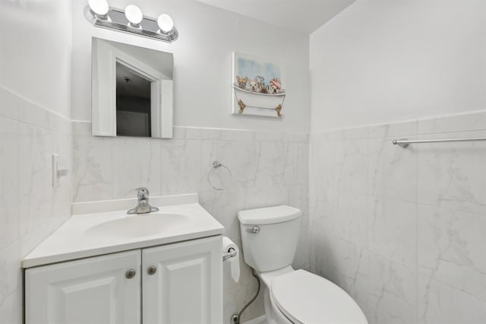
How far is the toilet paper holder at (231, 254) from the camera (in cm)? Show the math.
Endpoints: (222, 258), (237, 251)
Physical span ≈ 7.6 cm
Span in the image = √((237 − 222)² + (258 − 251)²) = 17 px
Focal length ≈ 220 px
Distance from the camera = focal length × physical span ÷ span in the image = 220 × 7.6 ÷ 17 = 98.4 cm
